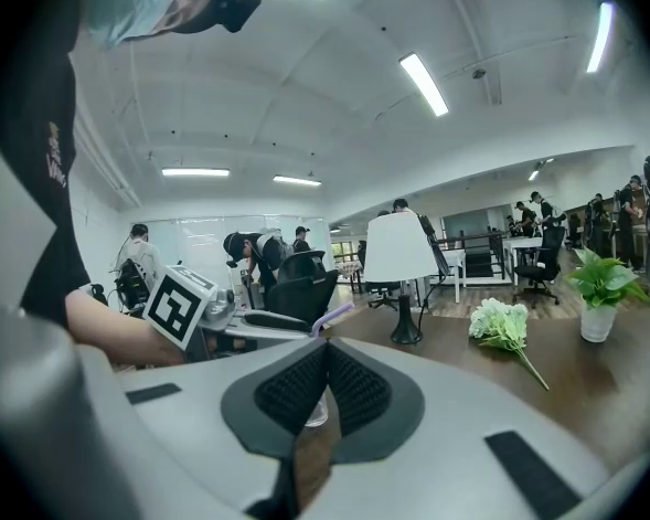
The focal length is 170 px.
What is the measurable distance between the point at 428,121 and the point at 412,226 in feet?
13.165

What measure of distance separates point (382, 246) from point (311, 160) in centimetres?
467.3

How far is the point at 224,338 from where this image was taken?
0.521ft

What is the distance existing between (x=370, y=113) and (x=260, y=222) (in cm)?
362.0

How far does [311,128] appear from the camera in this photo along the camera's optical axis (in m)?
3.051

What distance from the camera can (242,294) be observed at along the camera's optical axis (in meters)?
3.796

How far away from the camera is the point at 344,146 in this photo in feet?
12.269

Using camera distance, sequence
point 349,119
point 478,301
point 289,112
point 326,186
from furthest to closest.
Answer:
1. point 326,186
2. point 349,119
3. point 289,112
4. point 478,301

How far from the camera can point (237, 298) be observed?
372.6cm

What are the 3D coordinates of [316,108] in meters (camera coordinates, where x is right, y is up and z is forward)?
(-0.195, 2.854, 2.515)

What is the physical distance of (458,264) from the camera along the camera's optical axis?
2.096 meters

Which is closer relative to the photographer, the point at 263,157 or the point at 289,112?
the point at 289,112

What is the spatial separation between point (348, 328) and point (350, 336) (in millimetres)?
68

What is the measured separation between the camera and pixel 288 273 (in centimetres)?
86.0

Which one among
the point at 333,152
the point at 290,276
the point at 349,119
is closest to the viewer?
the point at 290,276

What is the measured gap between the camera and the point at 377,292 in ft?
8.113

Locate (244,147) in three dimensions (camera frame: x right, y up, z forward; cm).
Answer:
(-181.1, 249.4, 311.8)

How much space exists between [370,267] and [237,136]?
158.74 inches

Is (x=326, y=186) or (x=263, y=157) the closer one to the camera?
(x=263, y=157)

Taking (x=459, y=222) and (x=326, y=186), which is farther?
(x=326, y=186)

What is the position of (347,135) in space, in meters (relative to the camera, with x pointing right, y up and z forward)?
(0.490, 2.908, 3.336)

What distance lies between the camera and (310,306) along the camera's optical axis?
0.966 m

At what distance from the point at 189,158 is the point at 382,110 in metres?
4.215
